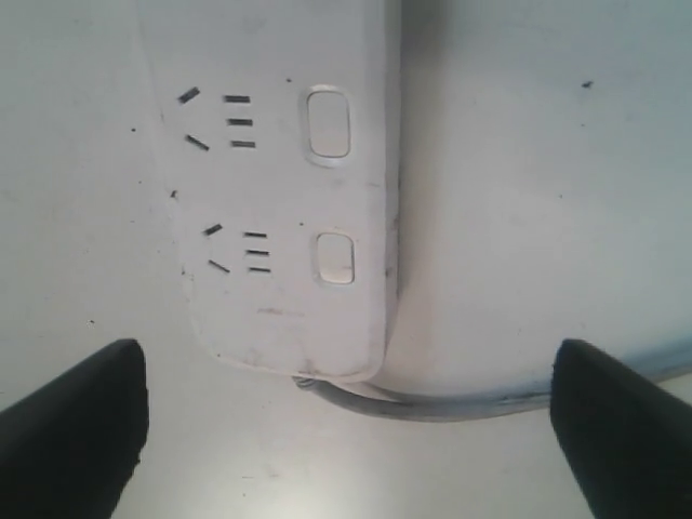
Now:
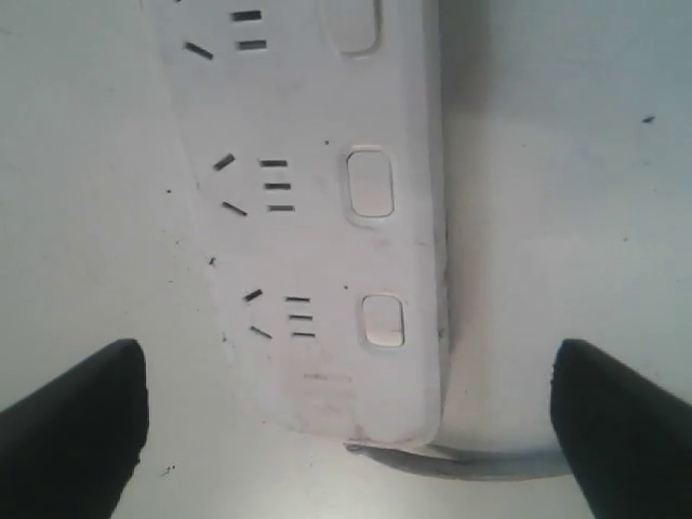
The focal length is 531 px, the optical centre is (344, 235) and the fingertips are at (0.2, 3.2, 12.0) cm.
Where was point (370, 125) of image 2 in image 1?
[330, 66]
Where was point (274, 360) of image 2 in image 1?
[230, 294]
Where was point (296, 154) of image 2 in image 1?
[260, 90]
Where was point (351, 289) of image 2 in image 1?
[307, 226]
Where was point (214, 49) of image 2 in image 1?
out of view
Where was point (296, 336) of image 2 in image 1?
[253, 271]
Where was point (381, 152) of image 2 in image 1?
[340, 94]
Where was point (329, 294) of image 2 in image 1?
[285, 230]
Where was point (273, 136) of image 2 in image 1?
[237, 72]
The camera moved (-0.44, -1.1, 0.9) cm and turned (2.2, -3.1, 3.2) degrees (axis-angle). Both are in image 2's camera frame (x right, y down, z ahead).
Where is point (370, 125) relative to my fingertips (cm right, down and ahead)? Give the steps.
In image 1: (330, 66)
Lens distortion: small
Corrected for the turn = (330, 66) rotated by (-2.2, 3.1, -3.2) degrees = (350, 88)
Parallax in y = 88 - 125 = -37 px
Pixels from centre = 88 - 235 = -147 px
Depth = (focal length * move down - pixels from centre * move ahead) / parallax = (531 * (-1.1) - (-147) * 0.9) / (-37) = (-584.1 - (-132.3)) / (-37) = -451.8 / (-37) = 12.2 cm
Right of the camera = (x - centre x) * depth / focal length = (370 - 344) * 12.2 / 531 = 0.6 cm
Down from the camera = (y - centre y) * depth / focal length = (125 - 235) * 12.2 / 531 = -2.5 cm
From the fingertips = (right, down, depth) - fingertips = (0.6, -2.5, 12.2) - (0.2, 3.2, 12.0) = (0.4, -5.7, 0.2) cm
Would closing now pinch that exact spot? no
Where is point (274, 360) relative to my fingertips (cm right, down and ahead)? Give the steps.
In image 1: (230, 294)
Lens distortion: small
Corrected for the turn = (230, 294) rotated by (-2.2, 3.1, -3.2) degrees = (263, 320)
Parallax in y = 320 - 360 = -40 px
Pixels from centre = 320 - 235 = 85 px
Depth = (focal length * move down - pixels from centre * move ahead) / parallax = (531 * (-1.1) - 85 * 0.9) / (-40) = (-584.1 - 76.5) / (-40) = -660.6 / (-40) = 16.5 cm
Right of the camera = (x - centre x) * depth / focal length = (274 - 344) * 16.5 / 531 = -2.2 cm
Down from the camera = (y - centre y) * depth / focal length = (360 - 235) * 16.5 / 531 = 3.9 cm
From the fingertips = (right, down, depth) - fingertips = (-2.2, 3.9, 16.5) - (0.2, 3.2, 12.0) = (-2.4, 0.7, 4.5) cm
Would closing now pinch that exact spot? no
